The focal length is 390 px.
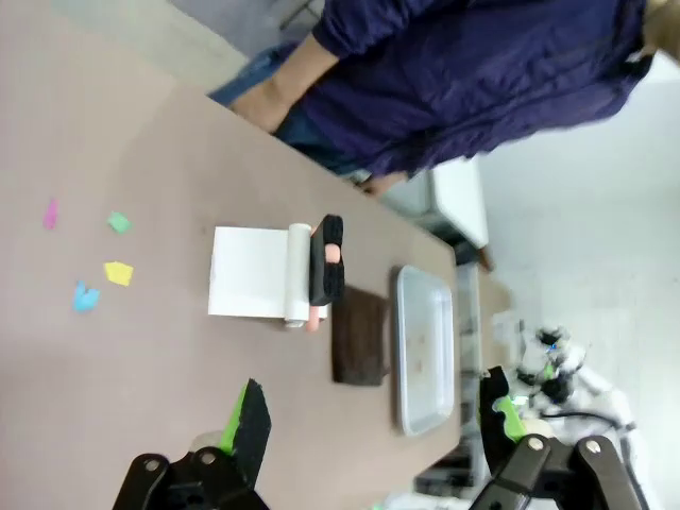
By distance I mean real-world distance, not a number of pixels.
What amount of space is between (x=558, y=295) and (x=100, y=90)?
3888 mm

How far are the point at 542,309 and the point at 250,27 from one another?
11.284ft

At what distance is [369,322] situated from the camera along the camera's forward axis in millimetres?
678

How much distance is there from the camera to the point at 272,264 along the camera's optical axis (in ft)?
1.405

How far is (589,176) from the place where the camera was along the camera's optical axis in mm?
3018

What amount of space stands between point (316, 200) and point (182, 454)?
16.58 inches

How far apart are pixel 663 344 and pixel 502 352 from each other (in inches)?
73.36

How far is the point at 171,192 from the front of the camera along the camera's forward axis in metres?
0.388

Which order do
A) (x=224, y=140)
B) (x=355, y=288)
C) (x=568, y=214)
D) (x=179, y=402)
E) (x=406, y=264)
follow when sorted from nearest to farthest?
(x=179, y=402)
(x=224, y=140)
(x=355, y=288)
(x=406, y=264)
(x=568, y=214)

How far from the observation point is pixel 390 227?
830mm

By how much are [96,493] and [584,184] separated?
3.963 m

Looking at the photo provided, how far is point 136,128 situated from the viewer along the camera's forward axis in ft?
1.160

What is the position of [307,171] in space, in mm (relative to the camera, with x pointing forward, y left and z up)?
(602, 51, 142)

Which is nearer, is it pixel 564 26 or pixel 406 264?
pixel 564 26

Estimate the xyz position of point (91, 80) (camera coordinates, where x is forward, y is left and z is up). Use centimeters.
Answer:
(30.6, 25.4, 18.5)

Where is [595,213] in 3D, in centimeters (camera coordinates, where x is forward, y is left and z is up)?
(323.0, -253.9, 47.4)

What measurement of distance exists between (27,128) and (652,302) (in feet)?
13.322

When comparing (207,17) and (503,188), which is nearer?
(207,17)

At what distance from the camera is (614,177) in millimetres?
2887

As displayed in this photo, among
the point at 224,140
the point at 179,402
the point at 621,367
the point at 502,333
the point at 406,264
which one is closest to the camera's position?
the point at 179,402

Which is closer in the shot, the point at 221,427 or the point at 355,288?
the point at 221,427

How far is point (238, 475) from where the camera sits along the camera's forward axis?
85mm

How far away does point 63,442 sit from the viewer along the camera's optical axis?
24.7 centimetres
